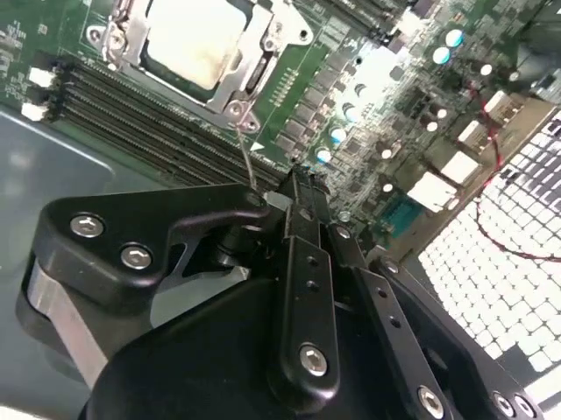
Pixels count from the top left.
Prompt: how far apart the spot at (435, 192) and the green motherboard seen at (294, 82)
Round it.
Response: 10 cm

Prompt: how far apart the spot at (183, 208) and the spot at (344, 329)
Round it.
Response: 5 cm

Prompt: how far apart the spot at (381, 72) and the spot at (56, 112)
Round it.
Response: 18 cm

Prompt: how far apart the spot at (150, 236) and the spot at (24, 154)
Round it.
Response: 17 cm

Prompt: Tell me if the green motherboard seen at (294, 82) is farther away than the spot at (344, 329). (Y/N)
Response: Y

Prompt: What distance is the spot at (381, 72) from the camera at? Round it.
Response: 19 cm

